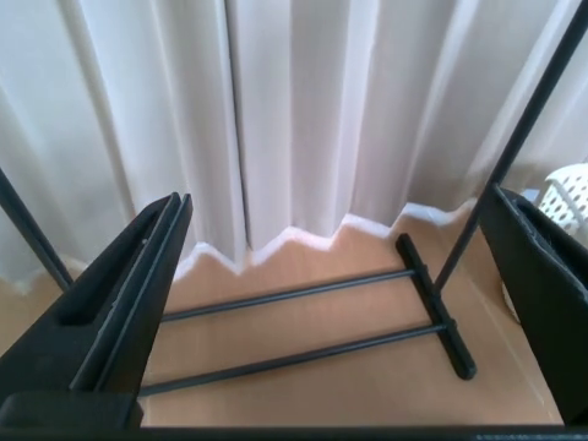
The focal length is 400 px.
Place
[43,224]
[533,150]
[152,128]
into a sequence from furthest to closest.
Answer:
[533,150] > [43,224] > [152,128]

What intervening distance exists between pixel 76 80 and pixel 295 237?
2.165ft

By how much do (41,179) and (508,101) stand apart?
1010 mm

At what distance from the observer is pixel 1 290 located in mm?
1015

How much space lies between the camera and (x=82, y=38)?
0.593 metres

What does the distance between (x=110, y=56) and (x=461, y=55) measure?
25.31 inches

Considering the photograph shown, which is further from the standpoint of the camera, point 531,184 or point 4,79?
point 531,184

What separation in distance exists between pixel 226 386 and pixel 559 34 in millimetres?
1022

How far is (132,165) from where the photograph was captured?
0.770 metres

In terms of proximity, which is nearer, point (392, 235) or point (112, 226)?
point (112, 226)

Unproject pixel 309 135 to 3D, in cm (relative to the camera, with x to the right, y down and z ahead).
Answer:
(3.3, -18.5, 86.8)

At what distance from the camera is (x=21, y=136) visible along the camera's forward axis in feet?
2.310

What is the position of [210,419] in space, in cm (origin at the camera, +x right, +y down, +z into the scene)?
(-17.2, 40.9, 82.1)

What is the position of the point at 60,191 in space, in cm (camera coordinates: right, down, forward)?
(-47.1, -5.8, 81.5)

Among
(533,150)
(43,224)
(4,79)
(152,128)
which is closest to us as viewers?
(4,79)

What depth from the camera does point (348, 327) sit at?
965 mm

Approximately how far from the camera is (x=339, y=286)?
1.031 meters

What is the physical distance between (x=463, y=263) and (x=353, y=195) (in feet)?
1.194

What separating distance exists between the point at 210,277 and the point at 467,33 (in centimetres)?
80.6

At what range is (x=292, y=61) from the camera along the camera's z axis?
0.749 m

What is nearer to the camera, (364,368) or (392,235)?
(364,368)

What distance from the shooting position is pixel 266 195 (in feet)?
3.110

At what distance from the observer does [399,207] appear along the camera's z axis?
3.555ft
